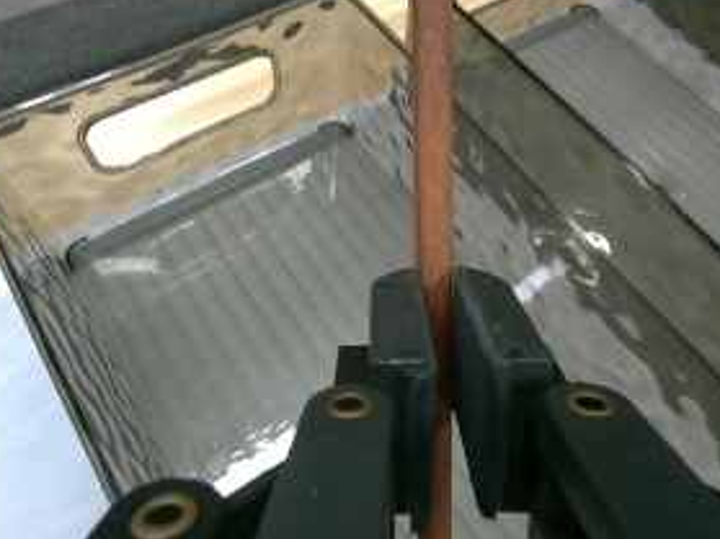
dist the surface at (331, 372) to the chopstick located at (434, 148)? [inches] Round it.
Approximately 6 inches

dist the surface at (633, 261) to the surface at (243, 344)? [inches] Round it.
Approximately 6 inches

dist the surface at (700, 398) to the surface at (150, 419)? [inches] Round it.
Approximately 8 inches

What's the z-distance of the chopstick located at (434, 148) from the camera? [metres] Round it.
Approximately 0.09 metres

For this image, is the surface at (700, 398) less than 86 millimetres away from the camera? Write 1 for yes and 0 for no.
0

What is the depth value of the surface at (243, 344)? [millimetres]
Approximately 234 millimetres

